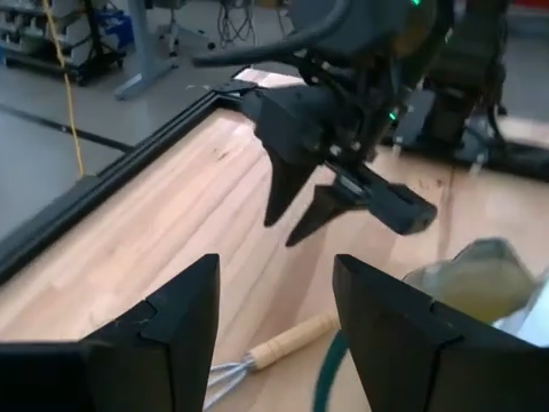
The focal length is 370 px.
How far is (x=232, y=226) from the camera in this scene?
43.3cm

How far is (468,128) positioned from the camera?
0.56m

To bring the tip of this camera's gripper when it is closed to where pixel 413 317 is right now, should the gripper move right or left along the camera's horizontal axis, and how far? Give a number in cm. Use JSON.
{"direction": "right", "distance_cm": 2.4}

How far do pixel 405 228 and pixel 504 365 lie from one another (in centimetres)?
20.5

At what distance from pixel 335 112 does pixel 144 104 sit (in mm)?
2512

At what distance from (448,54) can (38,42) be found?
3121 millimetres

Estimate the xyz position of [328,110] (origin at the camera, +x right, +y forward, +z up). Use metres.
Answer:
(0.034, 0.240, 0.061)

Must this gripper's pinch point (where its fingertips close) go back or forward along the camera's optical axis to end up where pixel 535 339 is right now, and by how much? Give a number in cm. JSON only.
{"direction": "forward", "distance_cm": 6.7}

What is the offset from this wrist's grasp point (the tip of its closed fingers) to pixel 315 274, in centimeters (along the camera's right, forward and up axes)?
(4.0, 27.7, -5.0)

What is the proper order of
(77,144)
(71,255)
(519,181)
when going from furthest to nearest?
(77,144)
(519,181)
(71,255)

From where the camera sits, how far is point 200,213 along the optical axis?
0.45 meters

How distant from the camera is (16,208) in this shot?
65.10 inches

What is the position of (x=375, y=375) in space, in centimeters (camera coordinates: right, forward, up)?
(2.2, 8.1, -3.7)

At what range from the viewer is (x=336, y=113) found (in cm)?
24.0

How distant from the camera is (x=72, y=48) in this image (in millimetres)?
2507

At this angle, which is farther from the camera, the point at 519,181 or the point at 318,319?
the point at 519,181

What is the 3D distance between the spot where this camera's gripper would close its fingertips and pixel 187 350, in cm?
4.5

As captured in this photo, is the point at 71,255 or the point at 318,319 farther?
the point at 71,255

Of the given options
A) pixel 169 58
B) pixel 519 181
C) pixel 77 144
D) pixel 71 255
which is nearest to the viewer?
pixel 71 255

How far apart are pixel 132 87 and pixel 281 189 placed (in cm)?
264.4

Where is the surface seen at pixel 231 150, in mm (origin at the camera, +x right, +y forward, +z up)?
(-65, 555, 83)

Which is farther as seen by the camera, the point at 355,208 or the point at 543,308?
the point at 355,208

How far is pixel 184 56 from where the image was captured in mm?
3174

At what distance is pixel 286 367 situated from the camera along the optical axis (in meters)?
0.31

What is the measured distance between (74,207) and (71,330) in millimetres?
159

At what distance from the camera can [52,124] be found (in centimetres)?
223.7

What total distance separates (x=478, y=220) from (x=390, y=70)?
302 mm
